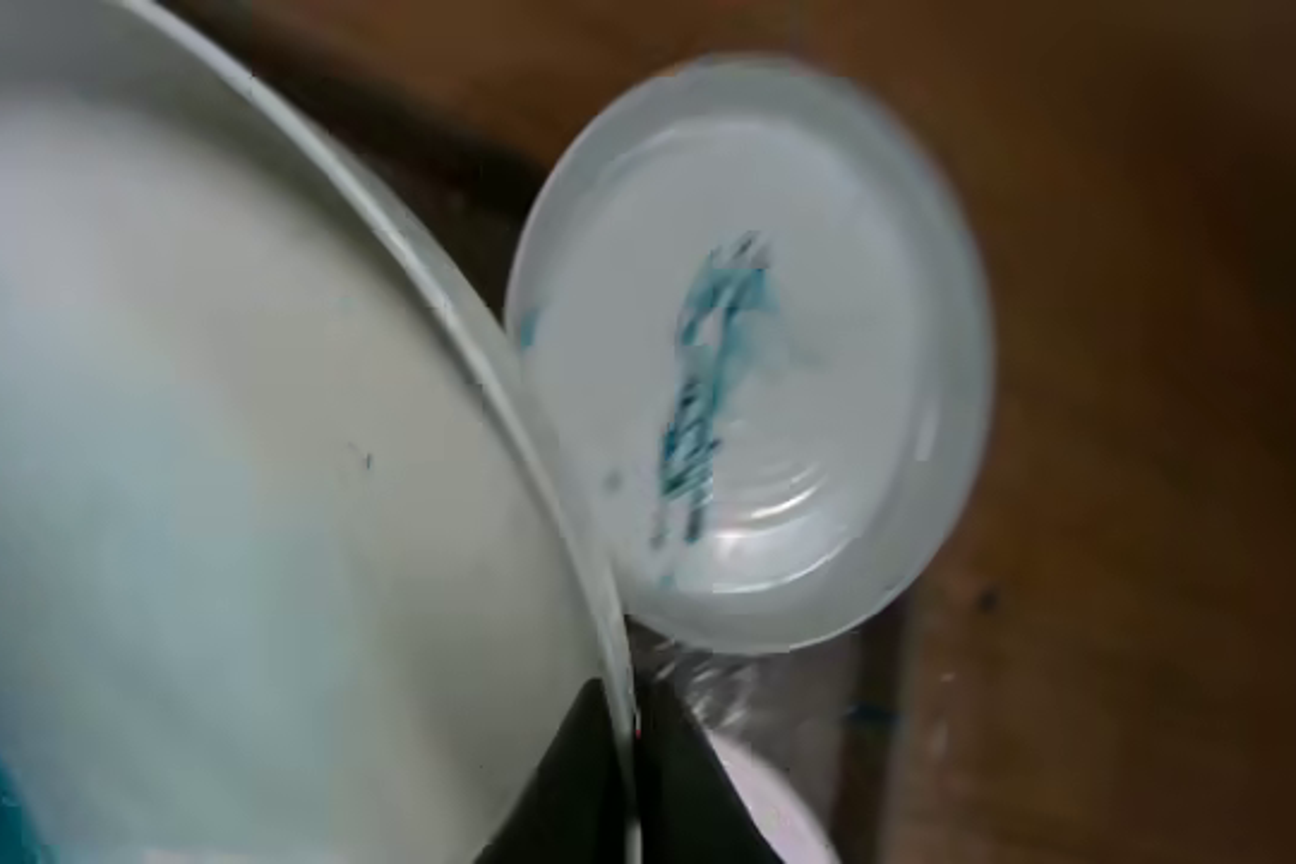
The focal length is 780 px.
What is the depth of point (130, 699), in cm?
12.9
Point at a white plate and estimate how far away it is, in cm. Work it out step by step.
Pixel: (750, 303)
Opposite edges: (653, 80), (877, 608)
Apparent span = √((877 - 653)² + (608 - 80)²) = 574 px
Actual span ≈ 18.7 cm
Depth = focal length × actual span / apparent span = 780 × 18.7 / 574 = 25.4 cm
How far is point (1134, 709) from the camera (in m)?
0.358
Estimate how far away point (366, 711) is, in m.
0.119
